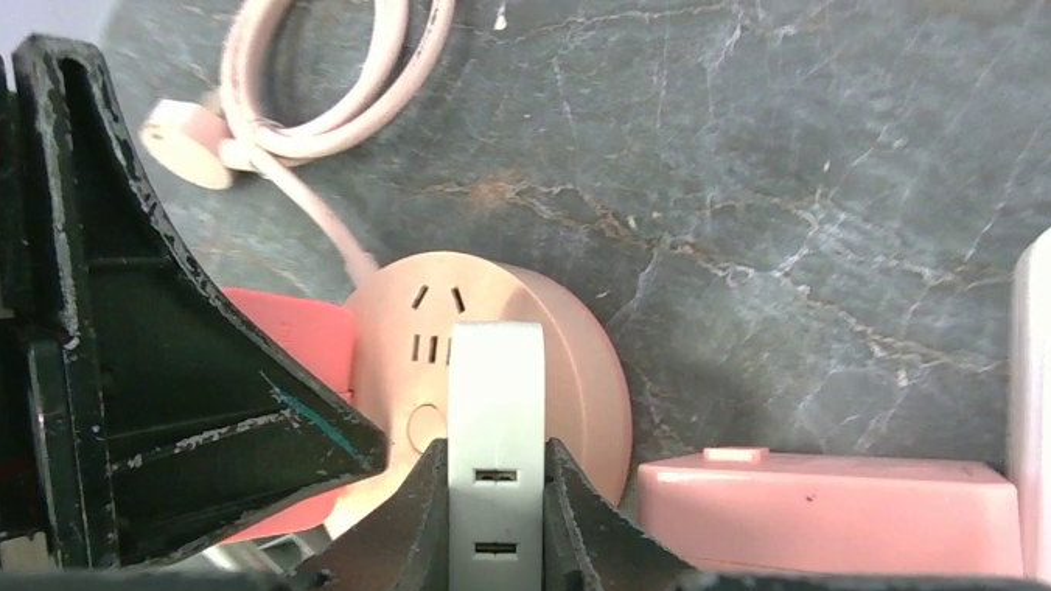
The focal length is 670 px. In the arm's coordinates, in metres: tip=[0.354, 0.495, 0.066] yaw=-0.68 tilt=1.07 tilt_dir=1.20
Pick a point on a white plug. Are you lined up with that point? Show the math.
White plug: pixel (495, 381)
Where the gripper would land, going straight down: (586, 449)
Offset right in the picture: about 0.017 m (as if seen from straight overhead; perspective puts the point's pixel left of the landing spot)
Offset up in the picture: about 0.012 m
Picture right, in the arm's axes = (cos(yaw), sin(yaw)) = (cos(-0.68), sin(-0.68)) = (0.778, -0.629)
Picture up, in the arm's axes = (-sin(yaw), cos(yaw)) = (0.629, 0.778)
Move = offset right * picture right + offset up * picture up = 0.017 * (0.778, -0.629) + 0.012 * (0.629, 0.778) = (0.021, -0.001) m
New position = tip + move = (0.354, 0.495) + (0.021, -0.001) = (0.375, 0.494) m
Distance to move = sqrt(0.021^2 + (-0.001)^2) = 0.021 m
Lined up (within 0.02 m)? 0.021 >= 0.02, so no
